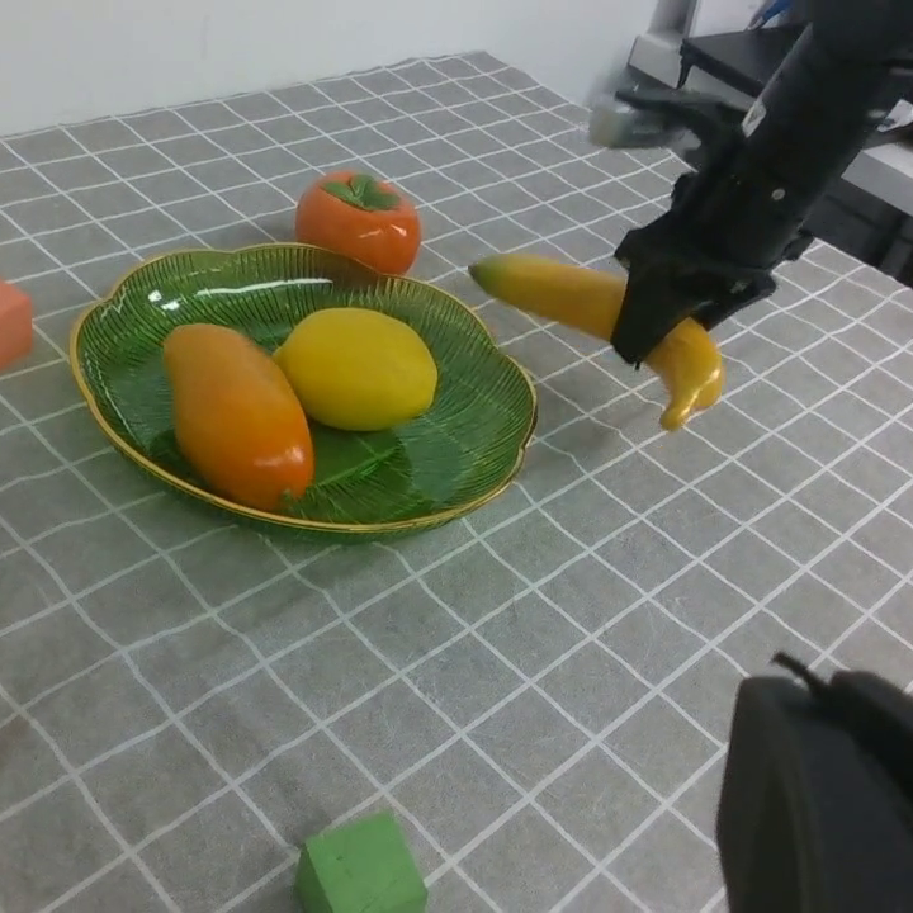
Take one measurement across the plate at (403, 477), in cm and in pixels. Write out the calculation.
Real size ≈ 25.6 cm
Edge pixels: (79, 318), (520, 463)
Apparent size = √((520 − 79)² + (463 − 318)²) = 464 px
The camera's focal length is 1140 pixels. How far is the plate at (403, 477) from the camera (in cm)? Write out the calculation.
Depth = focal length × real size ÷ apparent size = 1140 × 25.6 ÷ 464 = 62.9 cm
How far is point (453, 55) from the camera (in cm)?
124.4
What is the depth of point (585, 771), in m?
0.517
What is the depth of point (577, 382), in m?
0.780
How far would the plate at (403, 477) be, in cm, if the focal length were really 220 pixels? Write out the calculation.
Depth = focal length × real size ÷ apparent size = 220 × 25.6 ÷ 464 = 12.1 cm
